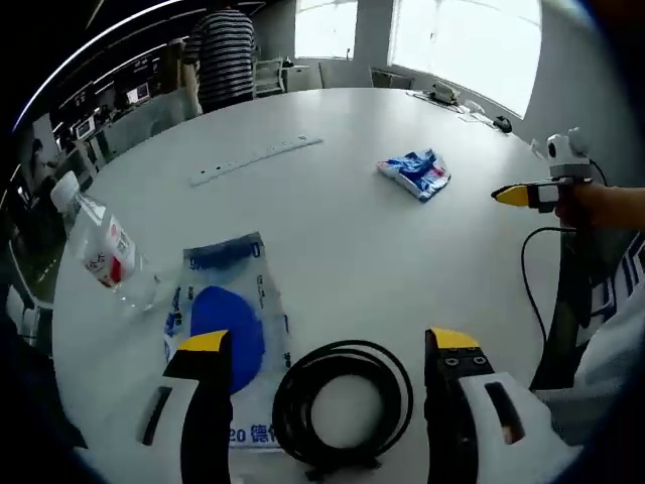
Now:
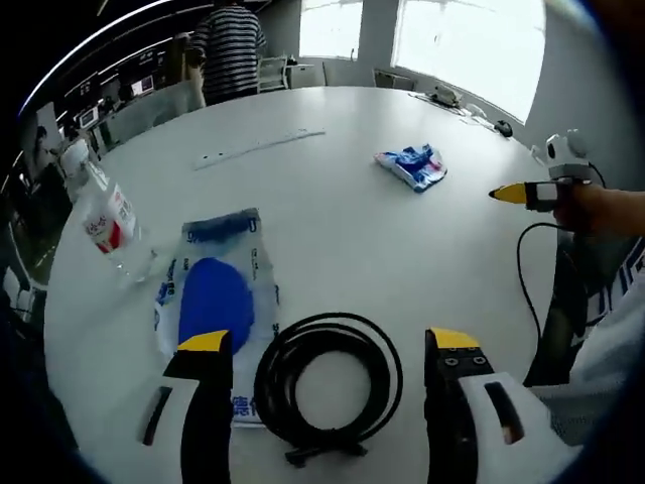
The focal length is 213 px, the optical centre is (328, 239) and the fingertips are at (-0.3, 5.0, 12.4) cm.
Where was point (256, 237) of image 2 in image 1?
[260, 263]
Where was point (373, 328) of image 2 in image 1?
[384, 352]
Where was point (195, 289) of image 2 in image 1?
[202, 319]
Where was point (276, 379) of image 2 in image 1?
[292, 408]
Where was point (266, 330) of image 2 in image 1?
[278, 359]
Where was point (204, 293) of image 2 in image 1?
[212, 324]
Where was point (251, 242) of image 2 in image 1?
[256, 268]
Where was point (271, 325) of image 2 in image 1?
[283, 354]
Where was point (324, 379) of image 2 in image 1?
[337, 401]
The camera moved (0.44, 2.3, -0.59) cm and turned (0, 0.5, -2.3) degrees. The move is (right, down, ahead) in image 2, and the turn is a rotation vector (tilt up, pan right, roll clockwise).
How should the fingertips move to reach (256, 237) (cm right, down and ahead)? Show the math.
Same point in image 1: (260, 263)
Lens distortion: small
Without the rotation = (260, 263) rotated by (0, -0.5, 2.3) degrees = (257, 260)
Disparity in y = 260 - 237 = 23 px
Pixels from centre = 260 - 239 = 21 px
Depth = (focal length * move down - pixels from centre * move ahead) / disparity = (213 * 2.3 - 21 * (-0.59)) / 23 = (489.9 - (-12.39)) / 23 = 502.29 / 23 = 21.8 cm
Right of the camera ≈ -7.7 cm
Down from the camera ≈ -0.2 cm
Offset = (right, down, depth) - fingertips = (-7.7, -0.2, 21.8) - (-0.3, 5.0, 12.4) = (-7.4, -5.2, 9.4) cm
Between the fingers? no
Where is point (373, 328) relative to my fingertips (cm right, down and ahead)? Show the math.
Same point in image 1: (384, 352)
Lens distortion: too large to triangulate
Depth by eye ≈ 16.6 cm
Right of the camera ≈ 3.8 cm
Down from the camera ≈ 7.5 cm
Offset = (right, down, depth) - fingertips = (3.8, 7.5, 16.6) - (-0.3, 5.0, 12.4) = (4.1, 2.5, 4.2) cm
Between the fingers? no
